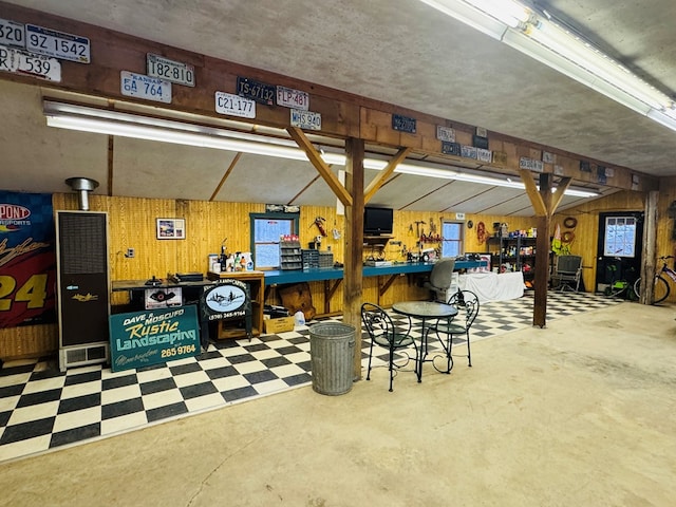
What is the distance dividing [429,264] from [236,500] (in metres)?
5.62

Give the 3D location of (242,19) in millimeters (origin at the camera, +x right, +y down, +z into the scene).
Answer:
(-572, -1401, 2111)

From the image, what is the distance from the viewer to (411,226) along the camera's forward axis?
300 inches

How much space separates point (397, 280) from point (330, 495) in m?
5.55

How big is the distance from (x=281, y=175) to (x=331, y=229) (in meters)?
1.81

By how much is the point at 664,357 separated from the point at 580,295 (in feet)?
16.1

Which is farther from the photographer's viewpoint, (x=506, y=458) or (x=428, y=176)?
(x=428, y=176)

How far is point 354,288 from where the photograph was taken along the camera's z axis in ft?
11.8

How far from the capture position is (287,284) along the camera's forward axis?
19.5 ft

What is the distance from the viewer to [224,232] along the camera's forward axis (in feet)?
17.8

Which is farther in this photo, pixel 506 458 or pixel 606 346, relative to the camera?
pixel 606 346

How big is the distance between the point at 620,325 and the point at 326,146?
19.0 ft

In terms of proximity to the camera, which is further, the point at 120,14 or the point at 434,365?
the point at 434,365

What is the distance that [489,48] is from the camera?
7.95 feet

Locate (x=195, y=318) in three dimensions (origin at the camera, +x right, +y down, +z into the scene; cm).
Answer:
(-175, 80, 434)

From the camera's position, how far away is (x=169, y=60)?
7.93 ft

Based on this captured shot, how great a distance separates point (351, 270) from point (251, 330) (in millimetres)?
2186

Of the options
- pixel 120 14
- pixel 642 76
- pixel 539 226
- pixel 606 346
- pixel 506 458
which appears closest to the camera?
pixel 120 14

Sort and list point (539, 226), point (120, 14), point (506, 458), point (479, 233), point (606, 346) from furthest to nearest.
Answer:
point (479, 233), point (539, 226), point (606, 346), point (506, 458), point (120, 14)

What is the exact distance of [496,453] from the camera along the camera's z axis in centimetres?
246

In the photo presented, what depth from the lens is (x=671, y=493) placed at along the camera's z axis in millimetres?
2098

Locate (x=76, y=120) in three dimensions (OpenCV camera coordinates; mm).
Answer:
(-2284, -1158, 3080)

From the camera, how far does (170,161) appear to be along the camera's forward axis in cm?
411
